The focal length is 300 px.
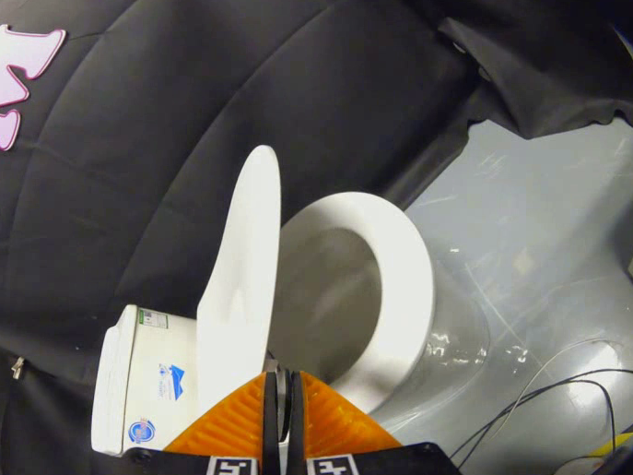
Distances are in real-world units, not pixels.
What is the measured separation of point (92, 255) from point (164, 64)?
616 millimetres

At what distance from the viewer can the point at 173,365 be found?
0.489 m

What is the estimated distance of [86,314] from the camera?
769mm

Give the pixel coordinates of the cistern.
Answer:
(142, 379)

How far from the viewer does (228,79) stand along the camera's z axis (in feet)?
1.859

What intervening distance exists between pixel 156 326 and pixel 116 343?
11.2cm

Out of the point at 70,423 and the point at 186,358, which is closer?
the point at 186,358

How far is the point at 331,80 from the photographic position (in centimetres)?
64.1

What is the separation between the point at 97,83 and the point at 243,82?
34.1cm

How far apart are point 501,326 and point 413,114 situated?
662 mm

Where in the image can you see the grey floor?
[543,218]

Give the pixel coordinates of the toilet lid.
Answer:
[243, 274]

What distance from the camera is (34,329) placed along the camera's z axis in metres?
0.707

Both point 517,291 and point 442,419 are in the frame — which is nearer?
point 442,419

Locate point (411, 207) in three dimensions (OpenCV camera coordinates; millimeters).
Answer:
(305, -110, 932)

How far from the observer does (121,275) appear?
2.461ft

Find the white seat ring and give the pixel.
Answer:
(395, 282)

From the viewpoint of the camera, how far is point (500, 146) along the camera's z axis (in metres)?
0.792

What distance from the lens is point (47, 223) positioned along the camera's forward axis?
22.59 inches

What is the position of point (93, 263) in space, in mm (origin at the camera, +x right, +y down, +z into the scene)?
(-635, 74, 693)

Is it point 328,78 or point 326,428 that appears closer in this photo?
point 326,428

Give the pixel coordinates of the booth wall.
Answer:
(165, 125)
